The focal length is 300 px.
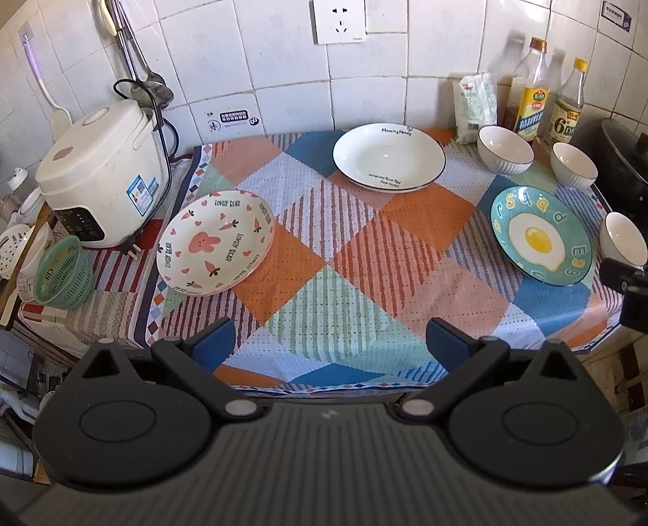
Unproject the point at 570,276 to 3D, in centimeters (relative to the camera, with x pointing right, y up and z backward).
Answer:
(37.0, -4.1, -34.9)

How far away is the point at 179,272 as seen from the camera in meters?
0.431

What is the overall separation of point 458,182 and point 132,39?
69.7 cm

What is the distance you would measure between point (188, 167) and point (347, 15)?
1.494 ft

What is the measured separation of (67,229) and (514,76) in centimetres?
92.8

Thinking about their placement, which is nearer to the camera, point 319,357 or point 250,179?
point 319,357

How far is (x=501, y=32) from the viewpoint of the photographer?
39.6cm

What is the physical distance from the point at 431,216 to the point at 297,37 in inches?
15.66

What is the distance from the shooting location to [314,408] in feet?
0.197

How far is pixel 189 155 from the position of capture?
640 mm

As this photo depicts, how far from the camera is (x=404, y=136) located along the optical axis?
0.562 m

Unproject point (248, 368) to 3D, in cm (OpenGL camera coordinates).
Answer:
(-10.9, -16.5, -38.5)

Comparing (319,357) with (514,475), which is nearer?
(514,475)

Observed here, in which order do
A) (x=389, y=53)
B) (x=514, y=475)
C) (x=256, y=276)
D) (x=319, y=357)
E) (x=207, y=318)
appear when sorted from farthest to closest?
(x=389, y=53), (x=256, y=276), (x=207, y=318), (x=319, y=357), (x=514, y=475)

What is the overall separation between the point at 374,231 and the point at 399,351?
0.186m

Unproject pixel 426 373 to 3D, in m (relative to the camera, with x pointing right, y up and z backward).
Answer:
(0.142, -0.178, -0.391)

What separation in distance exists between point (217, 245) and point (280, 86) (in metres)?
0.335

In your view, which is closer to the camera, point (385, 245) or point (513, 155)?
point (385, 245)

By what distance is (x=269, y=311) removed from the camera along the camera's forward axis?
394mm

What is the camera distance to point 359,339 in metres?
0.361

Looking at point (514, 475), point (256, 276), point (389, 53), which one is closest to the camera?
point (514, 475)

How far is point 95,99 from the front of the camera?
48.4 centimetres

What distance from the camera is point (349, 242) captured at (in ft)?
1.467
